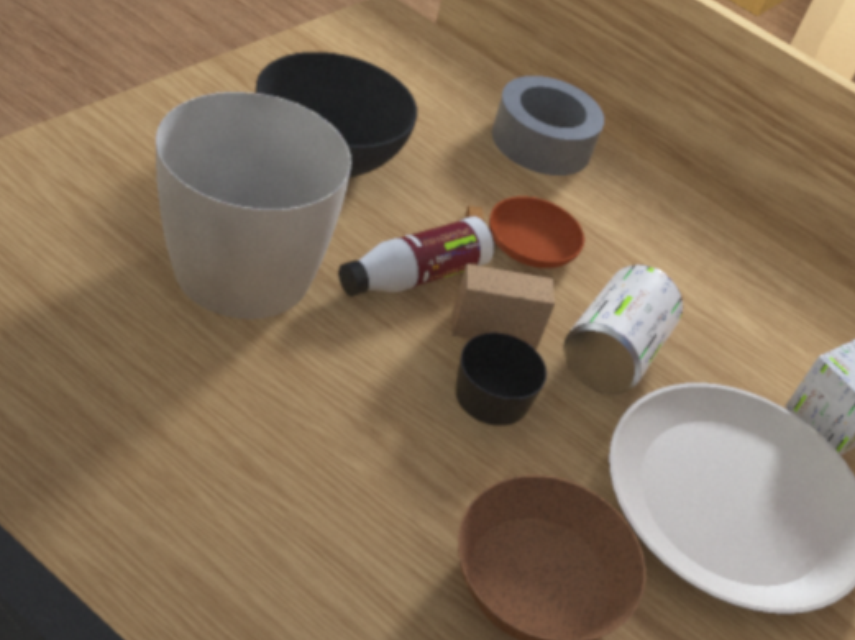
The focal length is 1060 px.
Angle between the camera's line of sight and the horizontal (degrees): 43
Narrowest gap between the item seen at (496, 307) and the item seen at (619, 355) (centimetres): 2.1
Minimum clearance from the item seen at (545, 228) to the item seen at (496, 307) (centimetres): 6.7
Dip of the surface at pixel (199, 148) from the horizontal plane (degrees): 85
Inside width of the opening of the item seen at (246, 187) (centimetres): 14.8
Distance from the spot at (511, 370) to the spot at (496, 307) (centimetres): 5.6
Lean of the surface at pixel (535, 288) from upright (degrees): 90
